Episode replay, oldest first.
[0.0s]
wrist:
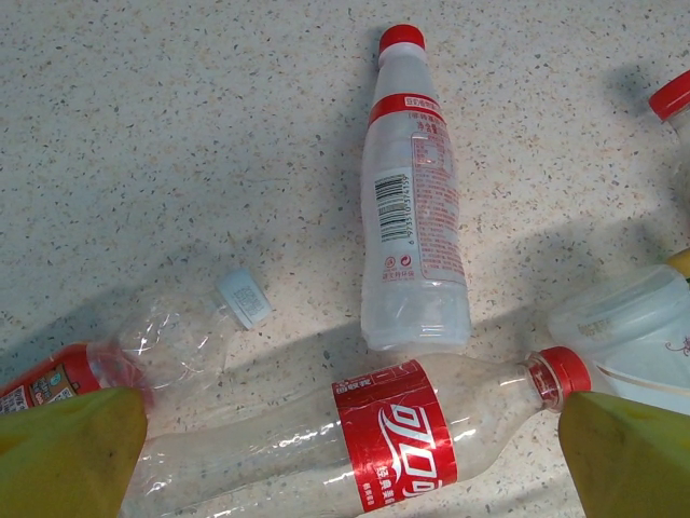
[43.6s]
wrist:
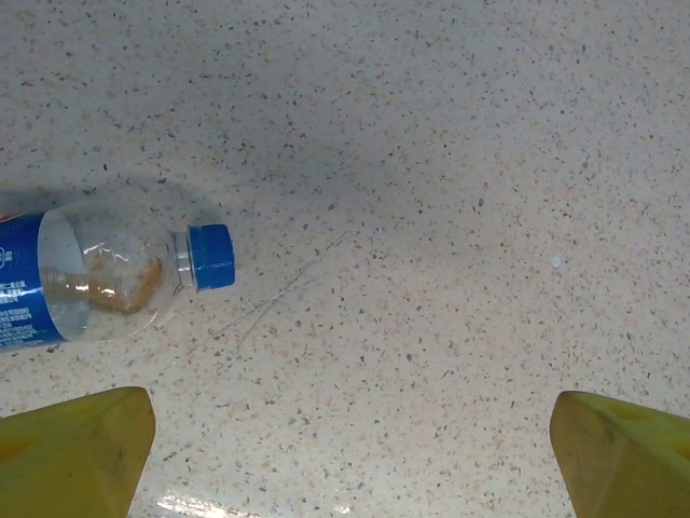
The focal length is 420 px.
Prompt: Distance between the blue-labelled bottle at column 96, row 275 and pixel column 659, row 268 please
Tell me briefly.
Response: 339 millimetres or so.

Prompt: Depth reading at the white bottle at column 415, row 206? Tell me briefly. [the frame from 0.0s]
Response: Close to 211 millimetres.

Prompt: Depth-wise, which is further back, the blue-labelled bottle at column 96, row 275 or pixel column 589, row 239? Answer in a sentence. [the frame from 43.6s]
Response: The more distant is pixel column 589, row 239.

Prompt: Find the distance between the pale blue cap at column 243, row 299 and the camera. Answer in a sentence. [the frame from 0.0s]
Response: It's about 214 millimetres away.

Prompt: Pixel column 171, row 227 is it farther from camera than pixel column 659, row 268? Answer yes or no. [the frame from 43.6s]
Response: No

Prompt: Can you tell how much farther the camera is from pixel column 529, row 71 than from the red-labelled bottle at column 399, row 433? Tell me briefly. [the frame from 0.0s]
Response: About 113 millimetres further away.

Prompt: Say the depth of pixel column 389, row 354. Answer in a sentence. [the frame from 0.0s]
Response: Pixel column 389, row 354 sits about 252 millimetres away.

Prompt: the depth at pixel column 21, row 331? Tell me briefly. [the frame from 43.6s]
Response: Depth: 158 millimetres.

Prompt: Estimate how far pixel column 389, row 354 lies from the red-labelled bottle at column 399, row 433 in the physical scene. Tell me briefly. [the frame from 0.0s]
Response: Around 72 millimetres, point to point.

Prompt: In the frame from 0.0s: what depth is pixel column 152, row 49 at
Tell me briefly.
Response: About 291 millimetres from the camera.

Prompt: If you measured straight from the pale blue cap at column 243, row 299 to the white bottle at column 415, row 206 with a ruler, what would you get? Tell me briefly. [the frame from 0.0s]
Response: About 99 millimetres.

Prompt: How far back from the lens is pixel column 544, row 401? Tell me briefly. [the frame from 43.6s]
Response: Roughly 258 millimetres from the viewpoint.

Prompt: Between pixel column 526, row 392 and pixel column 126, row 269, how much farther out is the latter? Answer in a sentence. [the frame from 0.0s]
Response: Pixel column 126, row 269 sits 47 millimetres further back.

